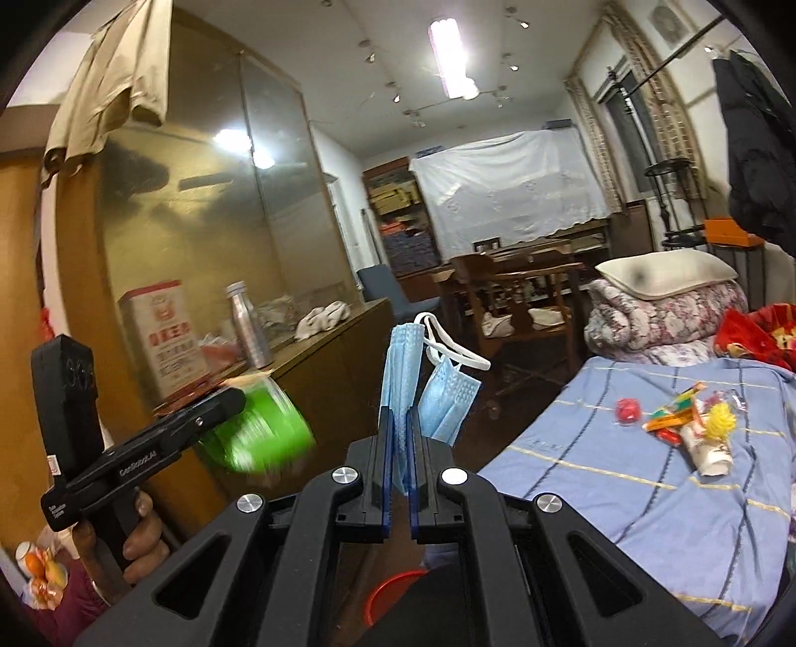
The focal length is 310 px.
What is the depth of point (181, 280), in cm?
57.4
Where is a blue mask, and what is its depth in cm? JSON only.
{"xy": [448, 394], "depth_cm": 12.1}
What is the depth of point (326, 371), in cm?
83.1
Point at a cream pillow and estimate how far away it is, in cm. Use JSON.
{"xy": [656, 274], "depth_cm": 91.2}
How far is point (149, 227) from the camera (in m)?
0.481
